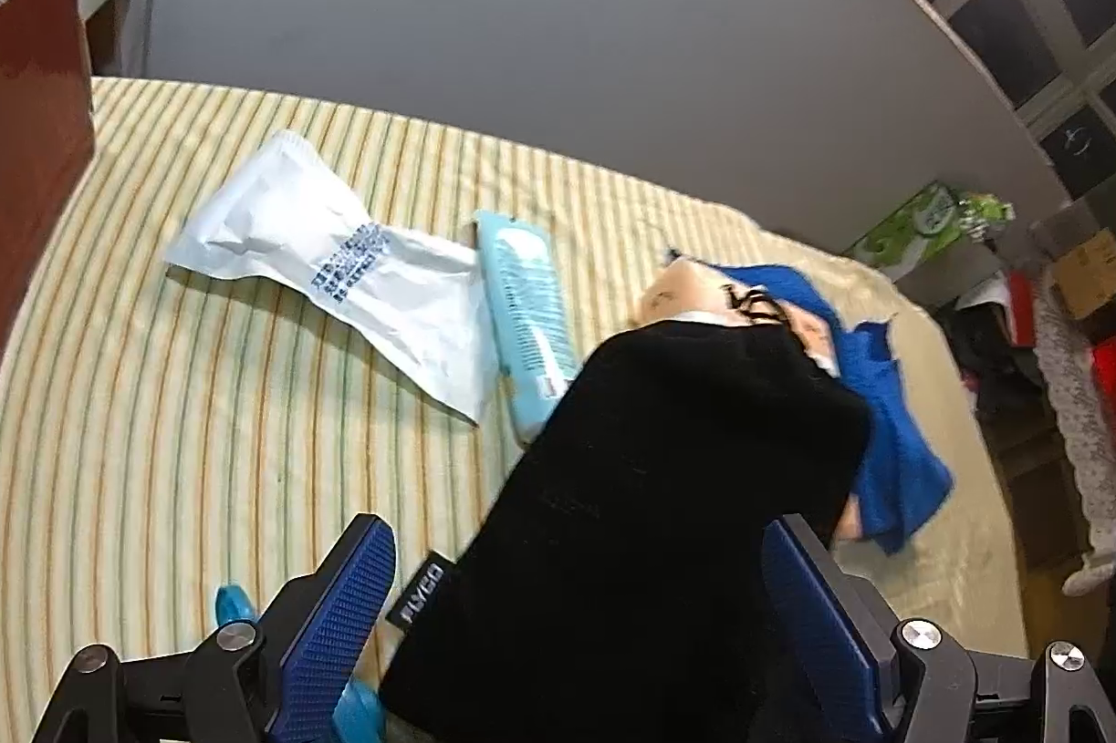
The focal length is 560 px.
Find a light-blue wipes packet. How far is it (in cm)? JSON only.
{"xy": [531, 319], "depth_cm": 20.0}
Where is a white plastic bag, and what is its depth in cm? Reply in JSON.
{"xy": [334, 257], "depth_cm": 17.1}
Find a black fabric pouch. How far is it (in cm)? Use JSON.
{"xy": [635, 540], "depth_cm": 13.6}
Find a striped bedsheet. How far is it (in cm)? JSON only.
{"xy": [160, 421], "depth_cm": 13.5}
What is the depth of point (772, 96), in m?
0.608
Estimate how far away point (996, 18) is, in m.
1.051
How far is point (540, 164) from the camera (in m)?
0.260
